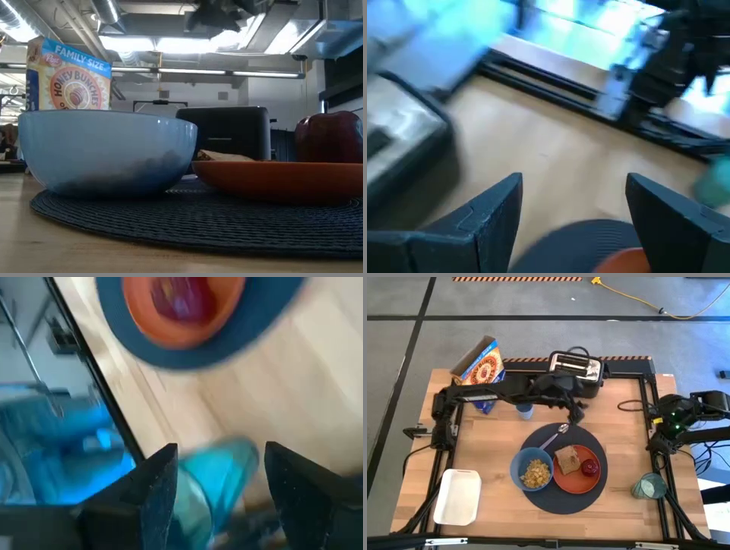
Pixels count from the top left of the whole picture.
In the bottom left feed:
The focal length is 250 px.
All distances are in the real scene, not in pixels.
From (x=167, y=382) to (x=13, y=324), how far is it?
289.6 cm

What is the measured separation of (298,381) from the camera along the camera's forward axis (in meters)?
0.283

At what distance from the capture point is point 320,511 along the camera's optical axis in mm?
64

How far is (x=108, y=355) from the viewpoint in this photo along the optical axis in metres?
0.474

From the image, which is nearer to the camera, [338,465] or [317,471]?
[317,471]

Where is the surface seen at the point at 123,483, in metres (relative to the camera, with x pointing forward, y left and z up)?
(0.069, 0.016, -0.019)

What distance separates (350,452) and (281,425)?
79 millimetres

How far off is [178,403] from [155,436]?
0.269 feet

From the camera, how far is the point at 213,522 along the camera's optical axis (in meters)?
0.229

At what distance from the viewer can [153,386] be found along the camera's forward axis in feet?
1.378

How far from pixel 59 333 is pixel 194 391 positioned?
11.82 inches

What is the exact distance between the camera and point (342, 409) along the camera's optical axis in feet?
0.853

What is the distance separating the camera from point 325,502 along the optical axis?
6.2 centimetres

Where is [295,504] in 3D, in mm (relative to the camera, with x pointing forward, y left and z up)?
(78, -37, -29)

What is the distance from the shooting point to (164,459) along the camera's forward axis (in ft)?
0.277

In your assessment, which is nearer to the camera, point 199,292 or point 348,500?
point 348,500

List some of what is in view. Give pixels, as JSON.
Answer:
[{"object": "teal glass", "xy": [211, 486]}]

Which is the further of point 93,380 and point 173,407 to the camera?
point 93,380
